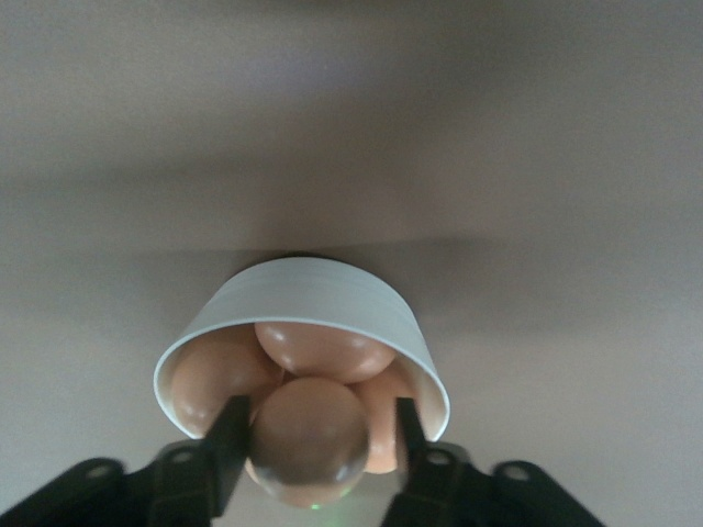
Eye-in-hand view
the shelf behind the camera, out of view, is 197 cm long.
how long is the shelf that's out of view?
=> the shelf is 197 cm long.
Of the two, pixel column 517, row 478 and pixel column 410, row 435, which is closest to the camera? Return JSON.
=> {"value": "pixel column 517, row 478"}
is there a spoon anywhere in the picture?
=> no, there isn't
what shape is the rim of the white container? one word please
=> round
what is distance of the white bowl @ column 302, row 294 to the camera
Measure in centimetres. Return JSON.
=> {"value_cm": 14.8}
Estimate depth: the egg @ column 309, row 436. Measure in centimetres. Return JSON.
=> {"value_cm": 13.7}
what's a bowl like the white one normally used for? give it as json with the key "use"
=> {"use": "holding food"}
